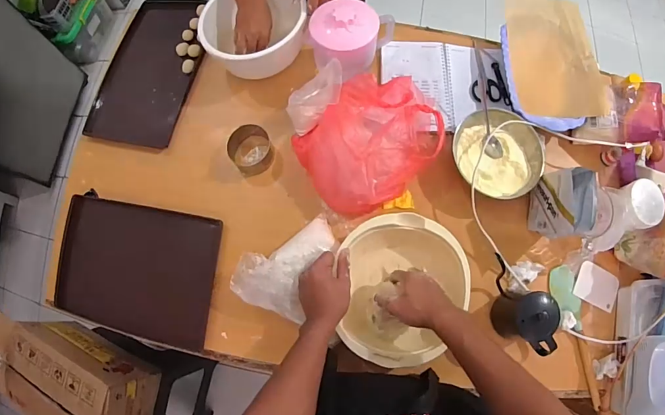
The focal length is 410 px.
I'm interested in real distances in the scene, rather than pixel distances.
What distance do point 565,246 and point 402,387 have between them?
0.454 meters

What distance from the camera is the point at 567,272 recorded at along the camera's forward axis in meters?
0.660

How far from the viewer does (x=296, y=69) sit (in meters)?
0.792

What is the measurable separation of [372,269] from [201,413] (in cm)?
96.4

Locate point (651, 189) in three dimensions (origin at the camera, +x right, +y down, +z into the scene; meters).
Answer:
(0.570, -0.037, 0.565)

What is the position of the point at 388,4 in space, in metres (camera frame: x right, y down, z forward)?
(0.230, -0.936, 1.685)

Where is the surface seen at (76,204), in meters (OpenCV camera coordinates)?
(-0.559, -0.011, 0.752)

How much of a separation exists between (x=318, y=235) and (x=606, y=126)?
23.25 inches

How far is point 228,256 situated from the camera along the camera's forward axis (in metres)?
0.710

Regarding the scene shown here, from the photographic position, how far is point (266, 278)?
0.634 meters

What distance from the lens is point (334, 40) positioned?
2.109ft

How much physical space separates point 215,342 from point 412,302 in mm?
372

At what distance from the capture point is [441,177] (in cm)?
71.1

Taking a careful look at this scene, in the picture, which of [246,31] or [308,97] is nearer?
[308,97]

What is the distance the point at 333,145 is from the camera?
2.156ft

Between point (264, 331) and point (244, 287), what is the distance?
105mm

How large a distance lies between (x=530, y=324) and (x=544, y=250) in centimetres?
18.9

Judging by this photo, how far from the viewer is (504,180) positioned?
2.255ft

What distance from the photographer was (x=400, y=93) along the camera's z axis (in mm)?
718
